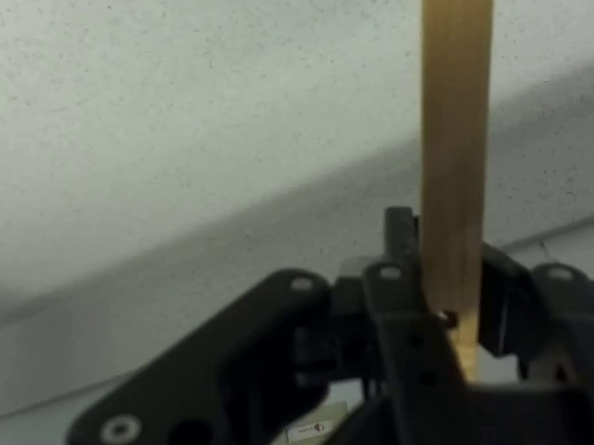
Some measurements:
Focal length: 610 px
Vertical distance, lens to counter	27.5 cm.
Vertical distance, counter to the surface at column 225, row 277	4.6 cm.
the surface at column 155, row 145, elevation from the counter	0.0 cm.
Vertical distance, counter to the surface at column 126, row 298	2.9 cm.
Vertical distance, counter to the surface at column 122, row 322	5.4 cm.
